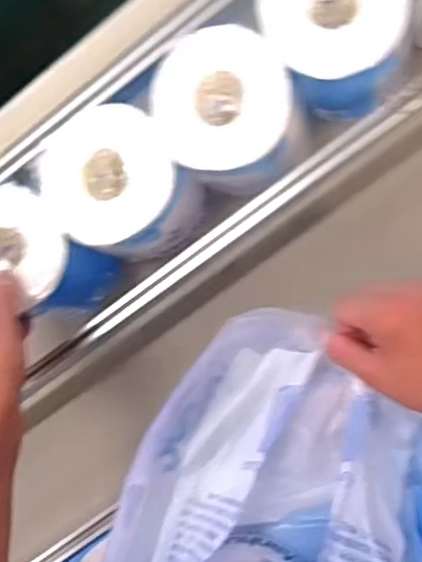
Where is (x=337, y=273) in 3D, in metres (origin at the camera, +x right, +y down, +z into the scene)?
(0.130, -0.006, 0.649)

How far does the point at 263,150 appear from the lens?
53.0cm

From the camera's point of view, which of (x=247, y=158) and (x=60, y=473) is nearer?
(x=247, y=158)

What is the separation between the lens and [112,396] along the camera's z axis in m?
0.700

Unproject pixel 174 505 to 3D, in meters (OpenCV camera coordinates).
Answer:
(-0.026, 0.168, 0.470)

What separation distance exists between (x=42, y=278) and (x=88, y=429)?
0.649ft

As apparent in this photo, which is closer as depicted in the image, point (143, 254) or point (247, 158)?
point (247, 158)

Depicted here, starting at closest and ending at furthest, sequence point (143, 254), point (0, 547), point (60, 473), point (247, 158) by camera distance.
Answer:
point (0, 547)
point (247, 158)
point (143, 254)
point (60, 473)

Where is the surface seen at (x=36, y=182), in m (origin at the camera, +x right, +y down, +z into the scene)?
(-0.145, -0.080, 0.575)

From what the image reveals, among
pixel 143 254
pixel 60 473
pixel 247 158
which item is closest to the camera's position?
pixel 247 158

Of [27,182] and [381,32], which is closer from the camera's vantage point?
[381,32]

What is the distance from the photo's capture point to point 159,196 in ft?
1.804

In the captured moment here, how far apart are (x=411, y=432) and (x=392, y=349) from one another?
6.6cm

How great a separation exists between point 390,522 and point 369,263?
288mm

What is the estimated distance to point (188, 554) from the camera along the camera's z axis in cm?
45.9

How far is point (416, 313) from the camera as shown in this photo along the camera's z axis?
1.302 feet

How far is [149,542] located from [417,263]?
35.6cm

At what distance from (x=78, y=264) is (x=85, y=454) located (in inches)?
8.37

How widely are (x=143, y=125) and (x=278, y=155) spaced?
0.113 meters

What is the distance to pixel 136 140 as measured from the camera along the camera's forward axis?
1.820ft

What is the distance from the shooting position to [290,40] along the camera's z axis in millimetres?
522

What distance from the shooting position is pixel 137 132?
1.819 feet

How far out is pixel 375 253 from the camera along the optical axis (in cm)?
62.7
